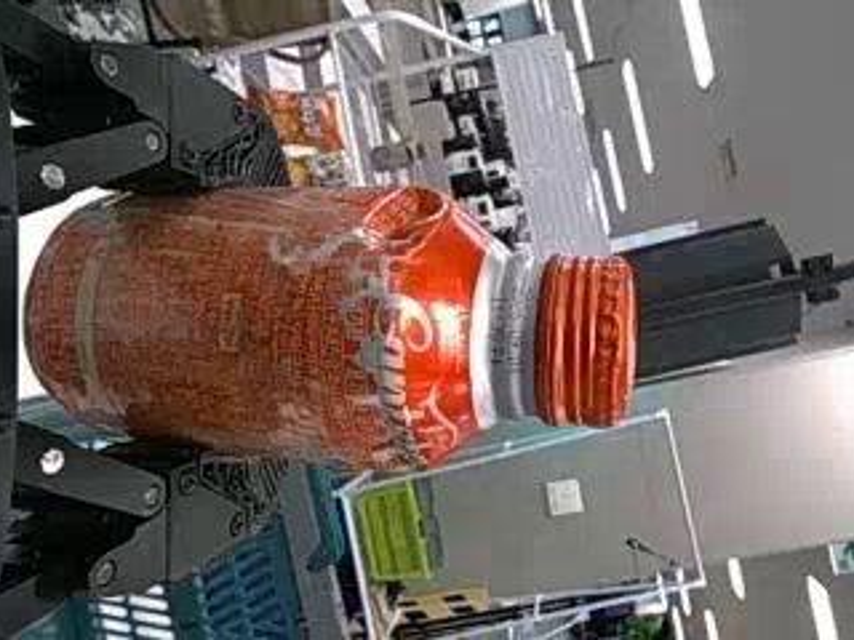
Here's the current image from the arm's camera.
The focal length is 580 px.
Q1. Which appears later when sweeping across the photo from left to right, the orange-red bottle @ [294, 324] or the ribbed orange cap @ [585, 310]?
A1. The ribbed orange cap

Q2. If I tell someone standing where the camera is to look left of the orange-red bottle @ [294, 324] to find the ribbed orange cap @ [585, 310], is that correct advice?
A2. No

